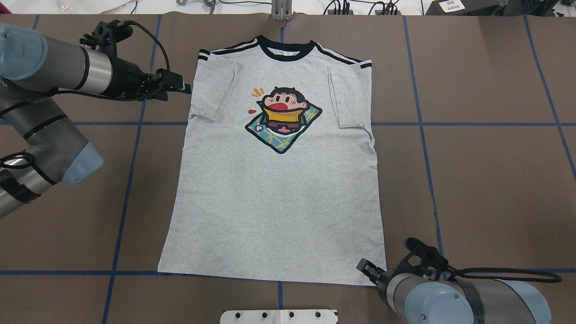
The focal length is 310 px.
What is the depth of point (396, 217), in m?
0.81
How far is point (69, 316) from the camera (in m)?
0.71
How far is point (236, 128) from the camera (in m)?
0.89
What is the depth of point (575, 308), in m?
0.74
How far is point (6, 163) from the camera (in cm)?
50.9
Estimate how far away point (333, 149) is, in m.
0.87
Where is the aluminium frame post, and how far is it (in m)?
(281, 10), 0.992 m
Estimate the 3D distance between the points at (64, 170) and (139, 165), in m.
0.31
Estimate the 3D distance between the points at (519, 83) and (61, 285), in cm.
136.2
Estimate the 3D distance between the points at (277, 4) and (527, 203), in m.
0.90
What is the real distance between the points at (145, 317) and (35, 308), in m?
0.25
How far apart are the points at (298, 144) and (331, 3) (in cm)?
63.2
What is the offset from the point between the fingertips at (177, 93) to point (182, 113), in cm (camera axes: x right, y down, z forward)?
-5.0, 1.7, 18.0
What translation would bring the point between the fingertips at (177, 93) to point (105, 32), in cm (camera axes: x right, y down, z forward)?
-7.8, -8.0, -15.1
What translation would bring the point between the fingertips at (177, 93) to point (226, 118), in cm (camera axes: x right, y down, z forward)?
7.6, 3.3, 17.5
